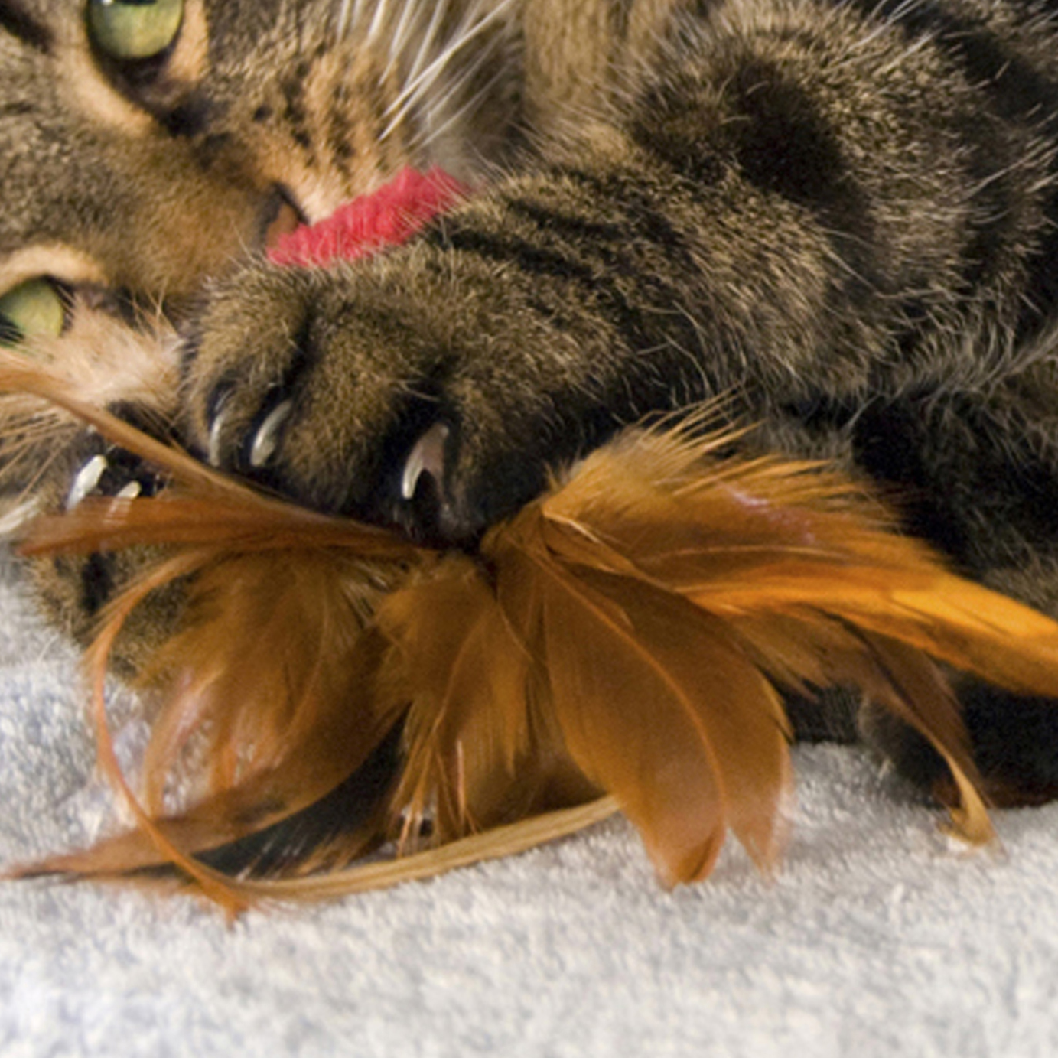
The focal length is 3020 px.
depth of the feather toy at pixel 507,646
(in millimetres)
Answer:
The camera is 354 mm from the feather toy at pixel 507,646.
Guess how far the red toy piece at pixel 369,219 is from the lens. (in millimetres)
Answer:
I'd say 402 mm.
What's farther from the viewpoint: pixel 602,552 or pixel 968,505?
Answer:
It's pixel 968,505.
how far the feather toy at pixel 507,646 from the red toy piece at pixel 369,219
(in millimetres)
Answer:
They're about 74 mm apart.
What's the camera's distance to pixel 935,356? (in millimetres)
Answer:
Its depth is about 385 mm.
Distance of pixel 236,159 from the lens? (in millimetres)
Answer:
It's 426 mm away.
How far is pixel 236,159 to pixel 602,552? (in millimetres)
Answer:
I get 104 mm.
